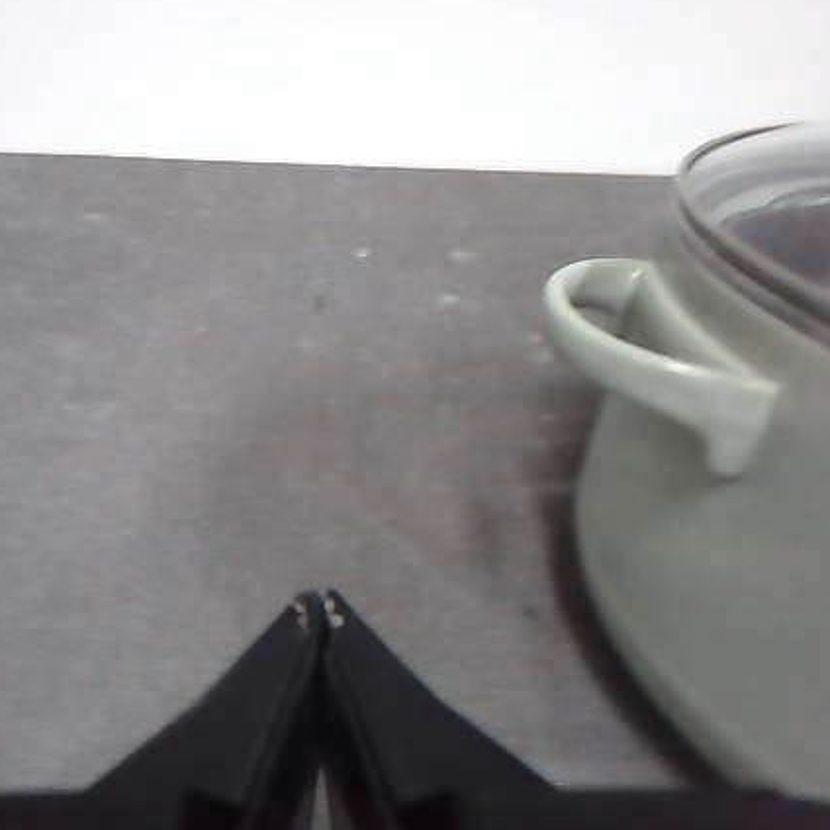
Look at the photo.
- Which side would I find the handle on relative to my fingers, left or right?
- right
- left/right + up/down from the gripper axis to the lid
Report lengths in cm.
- right 16.7 centimeters, then up 4.4 centimeters
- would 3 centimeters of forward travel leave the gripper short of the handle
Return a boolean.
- true
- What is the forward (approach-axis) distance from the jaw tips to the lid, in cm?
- about 20.0 centimeters
